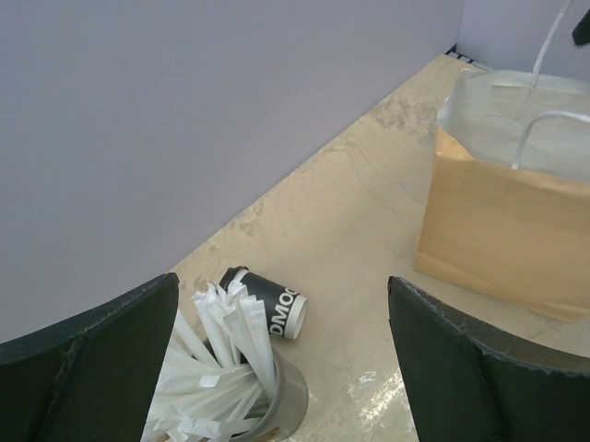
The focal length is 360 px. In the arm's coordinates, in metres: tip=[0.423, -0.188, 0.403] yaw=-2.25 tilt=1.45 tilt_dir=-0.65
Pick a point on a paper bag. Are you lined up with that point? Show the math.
Paper bag: at (504, 234)
Spot straight below the gripper: (360, 409)
Error right in the image ≈ 0.179 m
Error up in the image ≈ 0.138 m
Image right, in the arm's axes = (cos(yaw), sin(yaw)) = (cos(-2.25), sin(-2.25)) = (-0.628, -0.778)
Image up, in the arm's axes = (-sin(yaw), cos(yaw)) = (0.778, -0.628)
Move = error right * image right + error up * image up = 0.179 * (-0.628, -0.778) + 0.138 * (0.778, -0.628) = (-0.005, -0.226) m
Goal = tip + move = (0.423, -0.188) + (-0.005, -0.226) = (0.418, -0.414) m
Distance to move = sqrt((-0.005)^2 + (-0.226)^2) = 0.226 m
Lined up (within 0.02 m)? 0.226 >= 0.02, so no
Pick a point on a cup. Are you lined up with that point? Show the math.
Cup: at (286, 306)
Spot straight below the gripper: (360, 409)
Error right in the image ≈ -0.081 m
Error up in the image ≈ 0.121 m
Image right, in the arm's axes = (cos(yaw), sin(yaw)) = (cos(-2.25), sin(-2.25)) = (-0.628, -0.778)
Image up, in the arm's axes = (-sin(yaw), cos(yaw)) = (0.778, -0.628)
Move = error right * image right + error up * image up = -0.081 * (-0.628, -0.778) + 0.121 * (0.778, -0.628) = (0.145, -0.013) m
Goal = tip + move = (0.423, -0.188) + (0.145, -0.013) = (0.568, -0.201) m
Distance to move = sqrt(0.145^2 + (-0.013)^2) = 0.146 m
Lined up (within 0.02 m)? 0.146 >= 0.02, so no
